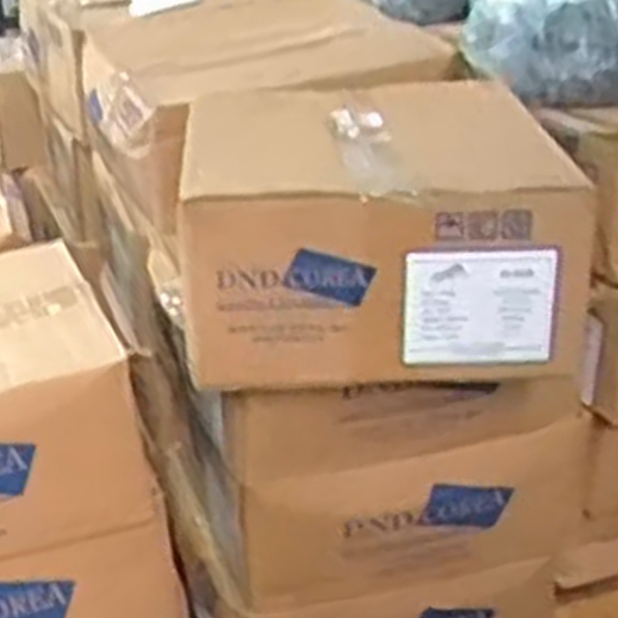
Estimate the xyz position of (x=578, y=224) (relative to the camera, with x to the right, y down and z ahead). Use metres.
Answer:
(0.180, -0.056, 0.851)

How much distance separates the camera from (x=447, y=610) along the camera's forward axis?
1.072 metres

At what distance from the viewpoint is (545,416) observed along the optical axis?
3.403 ft

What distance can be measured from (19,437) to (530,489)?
0.480 meters

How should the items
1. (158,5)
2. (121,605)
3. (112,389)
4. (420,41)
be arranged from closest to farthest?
(112,389) → (121,605) → (420,41) → (158,5)

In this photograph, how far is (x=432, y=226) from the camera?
839mm

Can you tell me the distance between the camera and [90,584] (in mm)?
923

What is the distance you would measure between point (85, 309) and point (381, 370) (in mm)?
228

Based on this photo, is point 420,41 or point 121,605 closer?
point 121,605

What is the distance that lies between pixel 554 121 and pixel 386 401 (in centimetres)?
31.0

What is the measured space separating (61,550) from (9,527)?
50 millimetres

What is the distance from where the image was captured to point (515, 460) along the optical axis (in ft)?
3.466

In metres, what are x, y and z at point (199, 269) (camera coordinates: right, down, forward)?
(-0.075, -0.027, 0.834)

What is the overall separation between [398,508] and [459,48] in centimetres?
42.7

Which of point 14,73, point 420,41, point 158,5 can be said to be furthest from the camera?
point 14,73

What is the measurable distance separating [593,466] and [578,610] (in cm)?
20.0

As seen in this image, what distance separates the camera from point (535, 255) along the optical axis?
2.786 ft

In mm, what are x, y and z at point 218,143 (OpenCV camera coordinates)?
(-70, -127, 940)

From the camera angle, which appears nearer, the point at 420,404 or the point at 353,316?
the point at 353,316

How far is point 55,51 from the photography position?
1.363 metres

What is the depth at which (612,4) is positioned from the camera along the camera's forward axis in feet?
3.564

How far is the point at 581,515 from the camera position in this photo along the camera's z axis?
118.7 cm

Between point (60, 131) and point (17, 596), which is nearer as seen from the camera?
point (17, 596)
